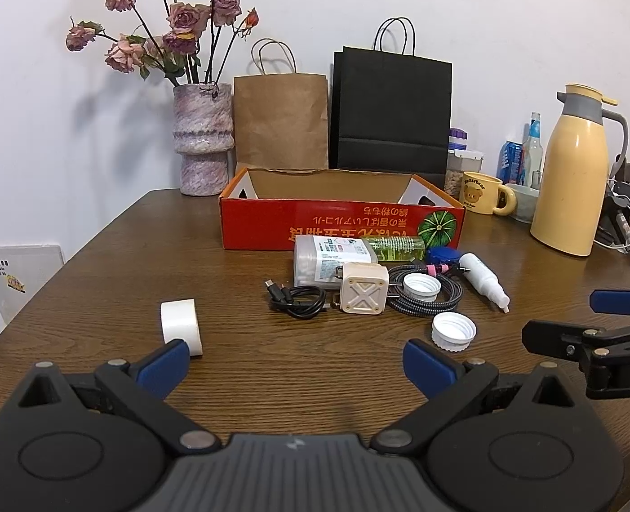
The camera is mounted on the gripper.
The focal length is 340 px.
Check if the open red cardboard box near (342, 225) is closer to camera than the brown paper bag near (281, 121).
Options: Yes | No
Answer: Yes
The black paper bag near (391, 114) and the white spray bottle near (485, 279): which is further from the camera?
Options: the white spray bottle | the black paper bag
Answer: the black paper bag
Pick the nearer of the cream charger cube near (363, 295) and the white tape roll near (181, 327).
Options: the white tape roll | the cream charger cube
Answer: the white tape roll
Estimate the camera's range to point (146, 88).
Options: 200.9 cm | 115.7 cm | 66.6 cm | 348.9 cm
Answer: 66.6 cm
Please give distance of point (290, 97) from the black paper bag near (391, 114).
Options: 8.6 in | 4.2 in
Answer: 8.6 in
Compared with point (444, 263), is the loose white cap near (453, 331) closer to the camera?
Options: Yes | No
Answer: Yes
